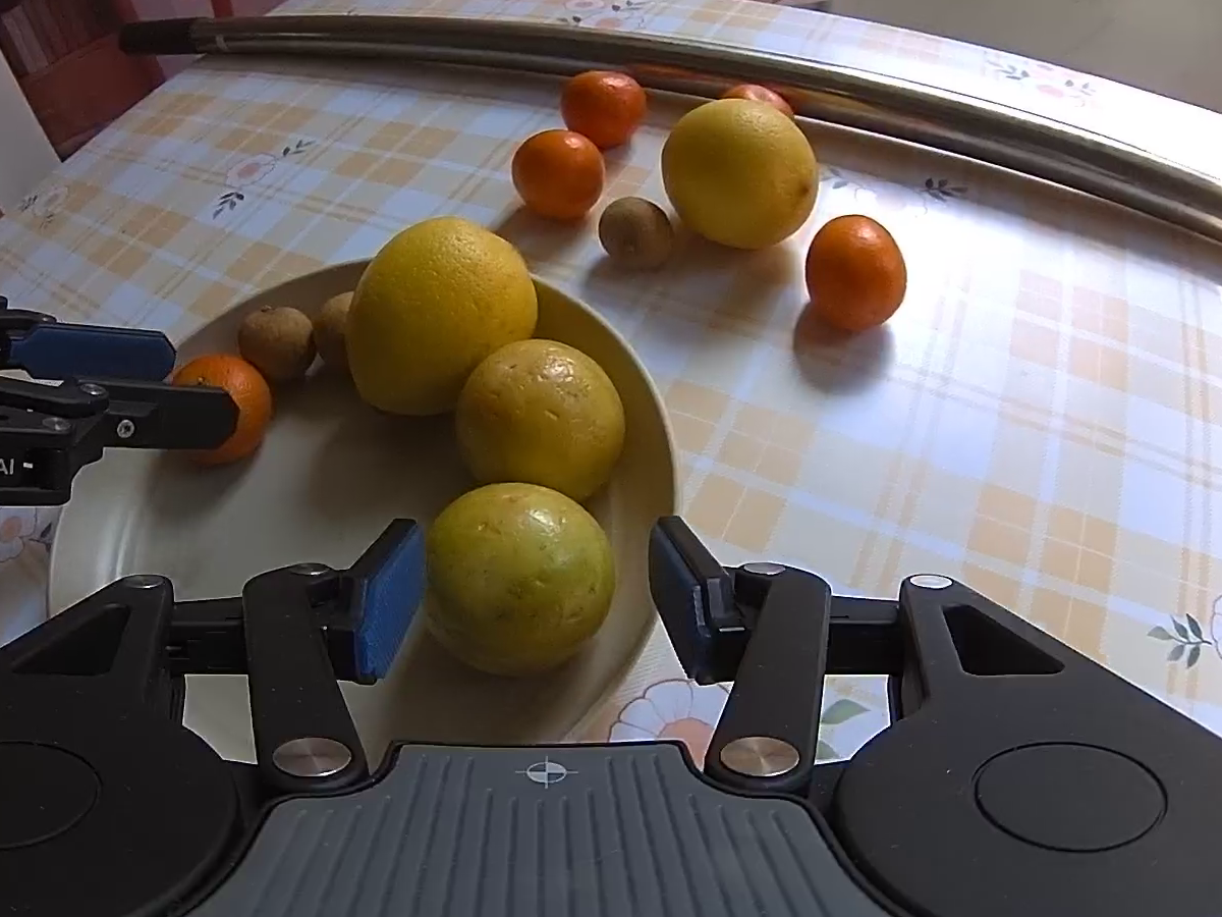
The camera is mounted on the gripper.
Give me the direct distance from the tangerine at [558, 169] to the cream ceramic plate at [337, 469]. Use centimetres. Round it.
~14 cm
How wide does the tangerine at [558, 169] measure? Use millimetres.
~37 mm
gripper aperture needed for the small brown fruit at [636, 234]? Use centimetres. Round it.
~3 cm
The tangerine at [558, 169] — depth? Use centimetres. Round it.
~29 cm
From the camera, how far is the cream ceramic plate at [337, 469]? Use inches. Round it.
~9 in
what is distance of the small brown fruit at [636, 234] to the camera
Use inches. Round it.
~11 in
